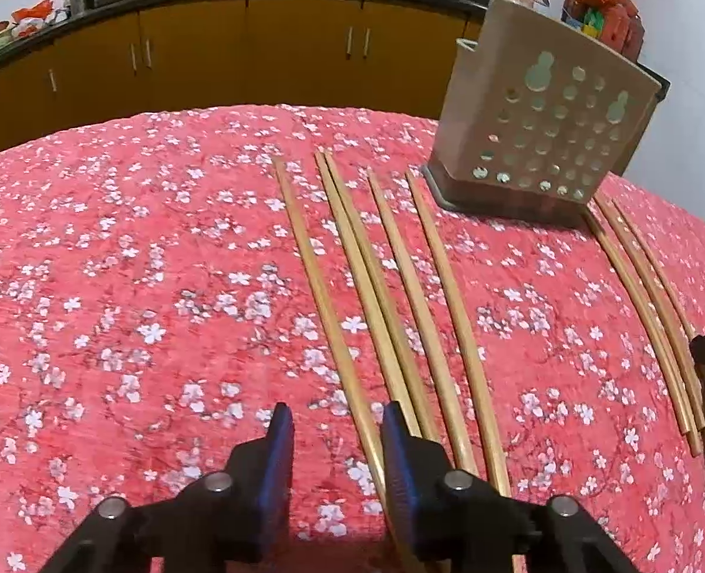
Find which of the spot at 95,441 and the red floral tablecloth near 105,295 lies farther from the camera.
That's the red floral tablecloth near 105,295.
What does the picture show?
A gripper over a table with a pink-red floral cloth, several thin wooden sticks and a brownish holder with holes, with cupboards in the background.
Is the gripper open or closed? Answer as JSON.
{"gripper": "open"}
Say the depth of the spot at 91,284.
Maybe 156 mm.
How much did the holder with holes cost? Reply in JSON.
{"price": null, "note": "can't tell from the photo"}
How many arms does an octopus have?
An octopus has eight arms.
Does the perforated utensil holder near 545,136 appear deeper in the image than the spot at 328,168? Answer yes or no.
no
